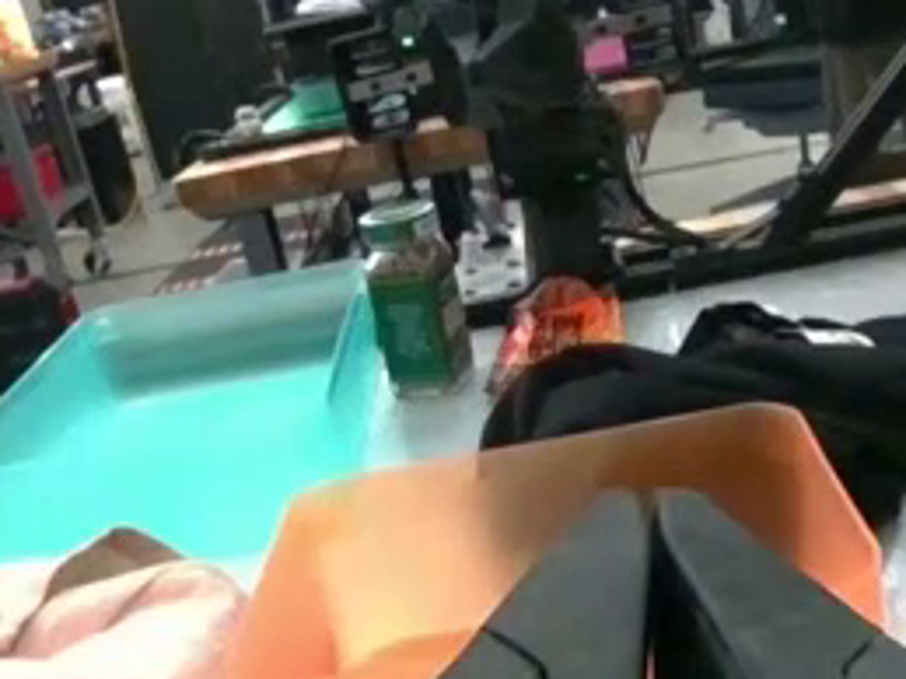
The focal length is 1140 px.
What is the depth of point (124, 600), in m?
0.460
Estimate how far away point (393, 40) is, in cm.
59.7
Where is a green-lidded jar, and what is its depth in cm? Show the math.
Location: (414, 264)
Edges: (396, 201), (435, 393)
Span in the image = sqrt((435 - 396)**2 + (393 - 201)**2) = 196 px
True span ~ 11.7 cm
Depth = focal length * true span / span in the image = 1140 * 11.7 / 196 = 68.1 cm
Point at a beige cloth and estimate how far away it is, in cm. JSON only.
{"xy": [26, 666], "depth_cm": 36.7}
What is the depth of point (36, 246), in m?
4.062
